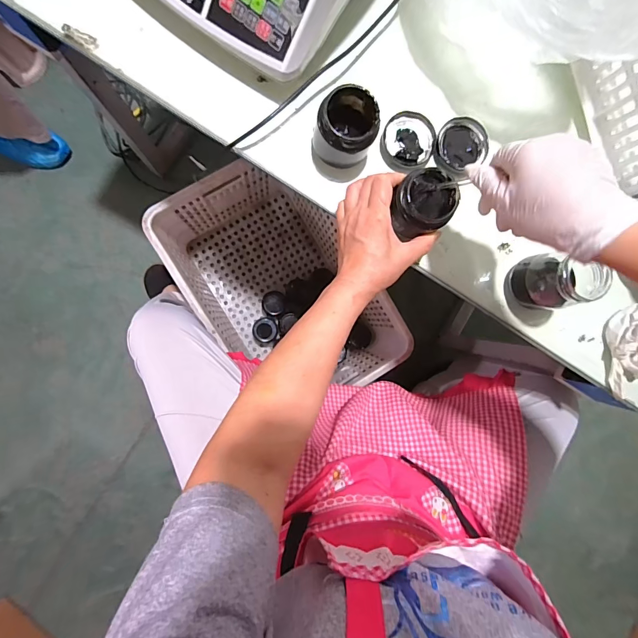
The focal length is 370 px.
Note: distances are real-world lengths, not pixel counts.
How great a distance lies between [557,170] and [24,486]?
4.338 ft

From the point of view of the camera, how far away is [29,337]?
99.0cm

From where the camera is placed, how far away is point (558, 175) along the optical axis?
0.273 meters

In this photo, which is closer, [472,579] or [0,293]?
[472,579]

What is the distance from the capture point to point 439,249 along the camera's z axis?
457 millimetres

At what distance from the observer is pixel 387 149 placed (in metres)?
0.445

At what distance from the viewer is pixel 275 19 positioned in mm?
370

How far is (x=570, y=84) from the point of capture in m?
0.471

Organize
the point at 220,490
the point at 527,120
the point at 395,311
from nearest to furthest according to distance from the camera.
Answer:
1. the point at 220,490
2. the point at 527,120
3. the point at 395,311

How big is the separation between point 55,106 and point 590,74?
1.172 meters

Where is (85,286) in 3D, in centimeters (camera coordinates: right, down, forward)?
(-61.9, -8.7, 98.5)

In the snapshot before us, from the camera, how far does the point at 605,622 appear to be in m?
1.148

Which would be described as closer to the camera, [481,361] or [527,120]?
[527,120]

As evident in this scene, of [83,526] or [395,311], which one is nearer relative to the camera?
[395,311]

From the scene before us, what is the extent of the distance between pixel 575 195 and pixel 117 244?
1.044 m

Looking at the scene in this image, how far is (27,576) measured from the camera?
97.7 centimetres

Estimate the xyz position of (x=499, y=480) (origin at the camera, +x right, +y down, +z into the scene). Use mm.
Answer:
(267, 240, 551)

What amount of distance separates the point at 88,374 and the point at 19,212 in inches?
18.26

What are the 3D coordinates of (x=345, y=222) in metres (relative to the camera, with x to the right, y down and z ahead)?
(0.030, -0.108, 0.415)

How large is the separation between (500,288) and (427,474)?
0.288 m

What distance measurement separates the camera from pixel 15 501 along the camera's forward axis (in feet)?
3.237

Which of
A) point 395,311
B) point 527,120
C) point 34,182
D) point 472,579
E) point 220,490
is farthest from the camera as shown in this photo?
point 34,182

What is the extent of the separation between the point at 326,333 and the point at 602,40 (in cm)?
36.9
